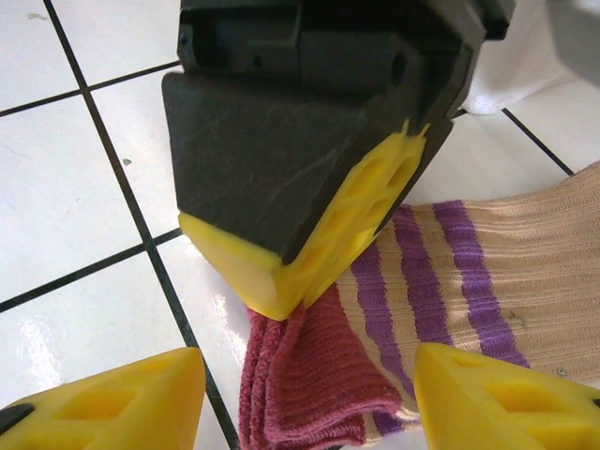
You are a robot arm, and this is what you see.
depth from camera for pixel x=97, y=98
Answer in centimeters.
=> 18.9
Need to know if pixel x=511, y=110 is further from the camera than pixel x=329, y=198.
=> yes
How much distance separates the camera from pixel x=173, y=104 (centimeters)?
=> 8.9
